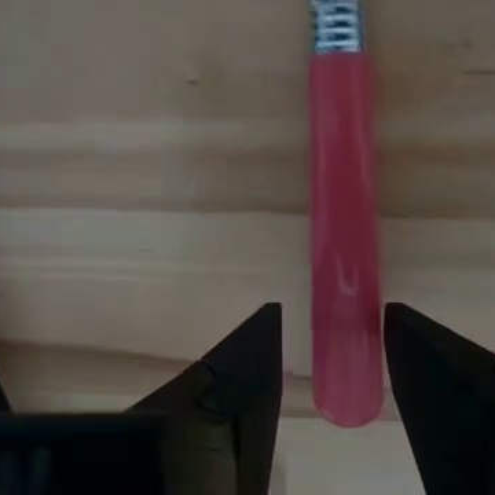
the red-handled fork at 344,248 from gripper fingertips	2.2 centimeters
